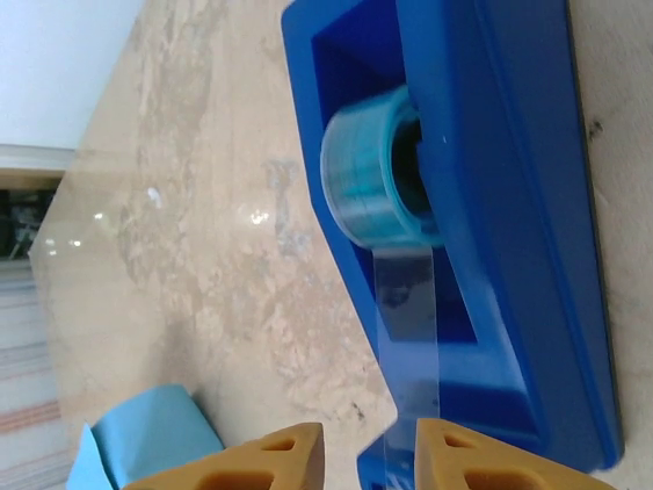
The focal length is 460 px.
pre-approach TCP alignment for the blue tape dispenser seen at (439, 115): 1cm right / 6cm up
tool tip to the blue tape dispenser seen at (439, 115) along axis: 3cm
